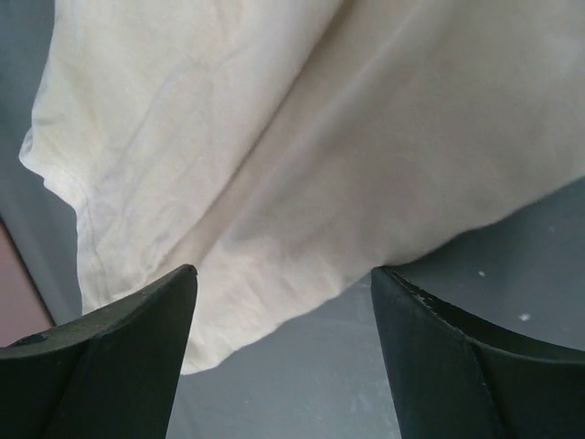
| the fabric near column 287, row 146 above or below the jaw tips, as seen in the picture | above |
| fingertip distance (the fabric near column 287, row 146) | 2.0 inches |
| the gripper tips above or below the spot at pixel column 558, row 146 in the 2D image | below |
